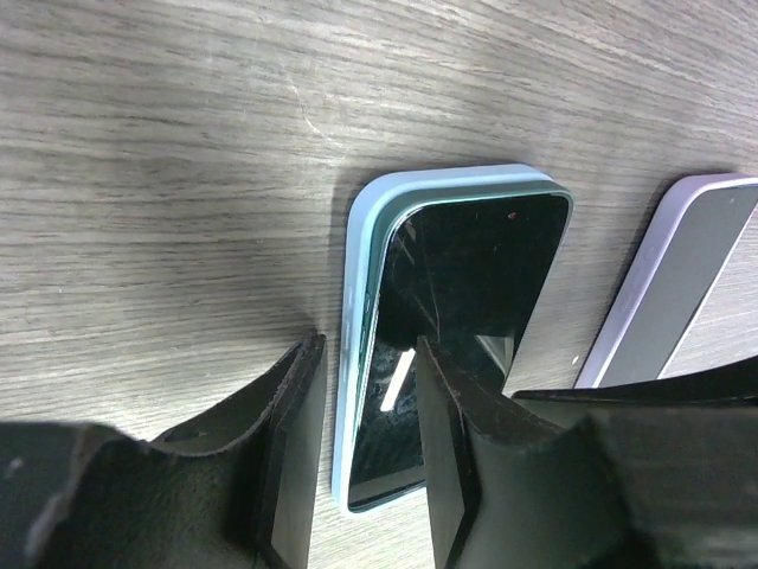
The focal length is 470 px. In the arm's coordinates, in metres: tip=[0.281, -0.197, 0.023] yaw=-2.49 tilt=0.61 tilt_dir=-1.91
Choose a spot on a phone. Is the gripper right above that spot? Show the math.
Phone: at (451, 248)
Spot straight below the gripper: (369, 344)
Error right in the picture: about 0.023 m
Error up in the picture: about 0.032 m
Picture right, in the arm's axes = (cos(yaw), sin(yaw)) = (cos(-2.49), sin(-2.49)) = (-0.795, -0.606)
Picture up, in the arm's axes = (-sin(yaw), cos(yaw)) = (0.606, -0.795)
Move = error right * picture right + error up * picture up = 0.023 * (-0.795, -0.606) + 0.032 * (0.606, -0.795) = (0.001, -0.039) m
New position = tip + move = (0.281, -0.197) + (0.001, -0.039) = (0.282, -0.236) m
Length of the move = sqrt(0.001^2 + (-0.039)^2) = 0.039 m
Lined up (within 0.02 m)? 0.039 >= 0.02, so no
